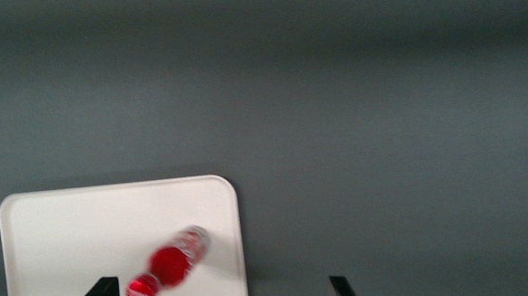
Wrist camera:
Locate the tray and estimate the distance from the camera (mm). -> (65, 244), 520 mm
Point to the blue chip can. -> No blue chip can in view, so I can't say.
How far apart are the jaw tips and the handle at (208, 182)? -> The camera can't see the handle from here.
